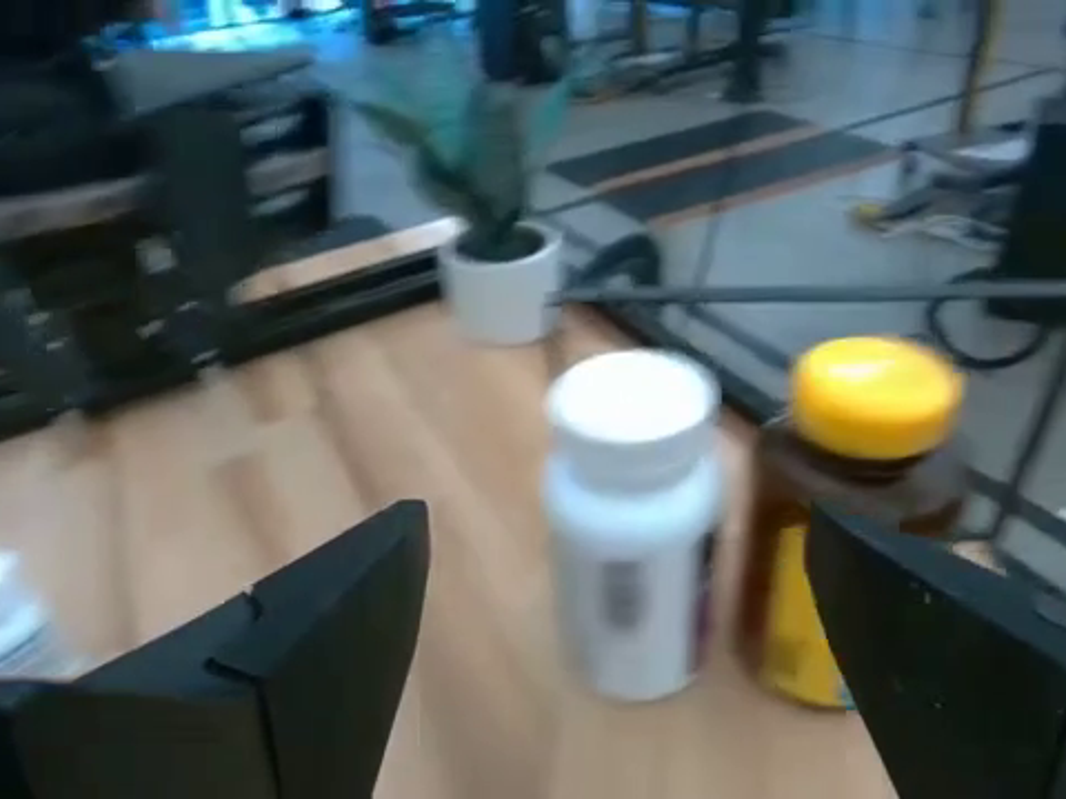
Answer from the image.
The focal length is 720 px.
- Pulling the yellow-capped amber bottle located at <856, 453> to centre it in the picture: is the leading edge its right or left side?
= left
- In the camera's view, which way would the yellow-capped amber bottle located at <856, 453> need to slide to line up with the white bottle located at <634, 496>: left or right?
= left
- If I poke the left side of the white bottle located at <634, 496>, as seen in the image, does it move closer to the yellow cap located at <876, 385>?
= yes
